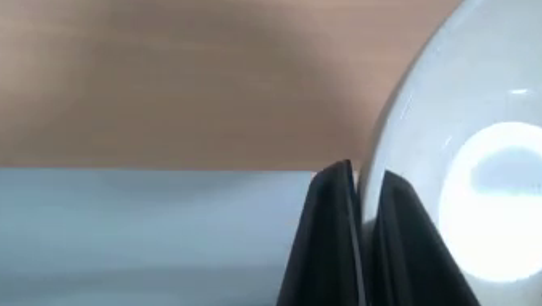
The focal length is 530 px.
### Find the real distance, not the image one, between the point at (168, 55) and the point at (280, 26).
2.0 in

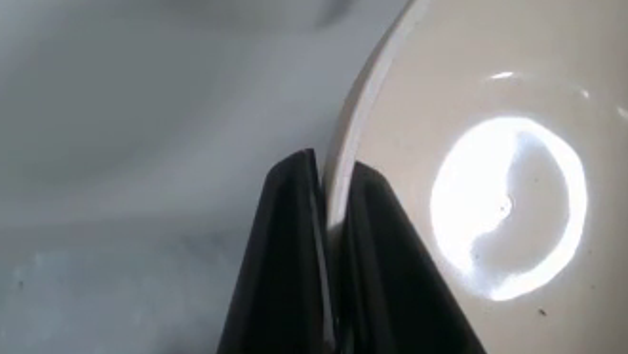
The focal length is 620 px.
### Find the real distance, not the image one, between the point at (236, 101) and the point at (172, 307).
18.9 in

